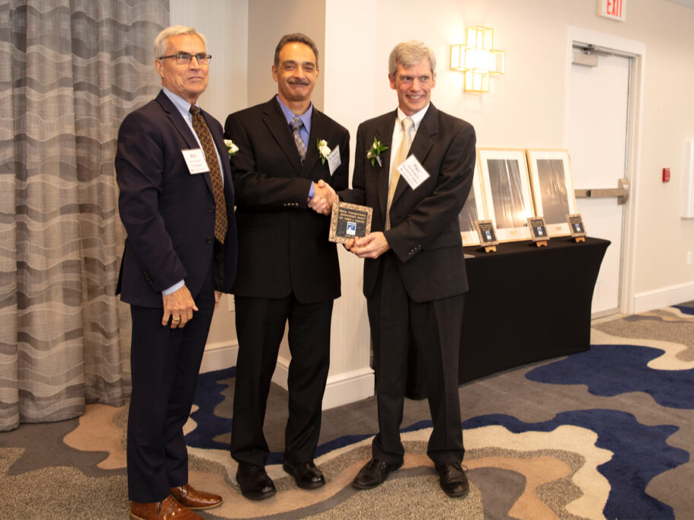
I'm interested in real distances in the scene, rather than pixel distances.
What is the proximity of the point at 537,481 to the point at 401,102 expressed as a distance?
1.66 metres

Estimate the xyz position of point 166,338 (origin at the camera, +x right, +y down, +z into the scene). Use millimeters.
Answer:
(-609, 265, 2037)

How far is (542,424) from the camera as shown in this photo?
122 inches

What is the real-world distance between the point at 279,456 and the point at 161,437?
2.56 feet

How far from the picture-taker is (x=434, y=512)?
2.29 metres

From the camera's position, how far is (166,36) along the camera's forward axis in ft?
6.49

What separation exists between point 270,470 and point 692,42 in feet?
18.6

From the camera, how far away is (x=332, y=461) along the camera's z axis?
2685mm

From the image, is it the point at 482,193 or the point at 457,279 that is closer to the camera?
the point at 457,279

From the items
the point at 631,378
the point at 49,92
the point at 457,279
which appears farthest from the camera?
the point at 631,378

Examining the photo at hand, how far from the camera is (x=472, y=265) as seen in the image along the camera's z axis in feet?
11.6

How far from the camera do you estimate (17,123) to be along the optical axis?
2.92 metres

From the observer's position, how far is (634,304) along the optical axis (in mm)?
5513

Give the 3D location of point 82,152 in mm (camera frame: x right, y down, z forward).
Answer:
(-1359, -552, 3105)

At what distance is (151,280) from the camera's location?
76.6 inches

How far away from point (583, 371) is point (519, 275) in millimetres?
774

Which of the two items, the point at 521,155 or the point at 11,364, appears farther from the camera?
the point at 521,155

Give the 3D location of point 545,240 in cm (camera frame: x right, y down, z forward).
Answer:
(136, -13, 412)

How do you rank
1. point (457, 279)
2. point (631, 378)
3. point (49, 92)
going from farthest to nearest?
point (631, 378) → point (49, 92) → point (457, 279)

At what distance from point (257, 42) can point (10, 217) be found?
1.73 m

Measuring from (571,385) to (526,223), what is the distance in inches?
48.1

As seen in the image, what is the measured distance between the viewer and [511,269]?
3.76m

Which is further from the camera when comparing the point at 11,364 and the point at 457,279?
the point at 11,364
